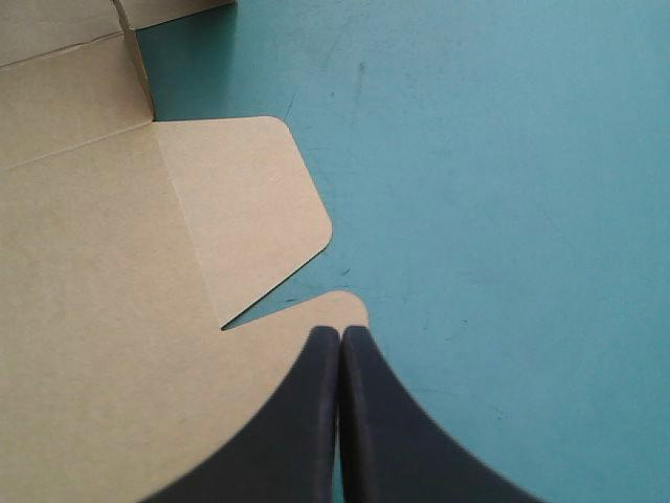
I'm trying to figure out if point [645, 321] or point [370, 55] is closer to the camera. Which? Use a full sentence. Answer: Weighing point [645, 321] against point [370, 55] for camera distance, the nearer is point [645, 321].
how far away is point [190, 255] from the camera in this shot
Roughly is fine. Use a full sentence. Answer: From the lens, point [190, 255] is about 0.36 m away.
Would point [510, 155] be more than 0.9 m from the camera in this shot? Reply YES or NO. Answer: NO
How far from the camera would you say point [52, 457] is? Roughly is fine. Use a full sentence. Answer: The distance from the camera to point [52, 457] is 0.31 m.
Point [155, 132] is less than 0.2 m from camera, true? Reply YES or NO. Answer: NO
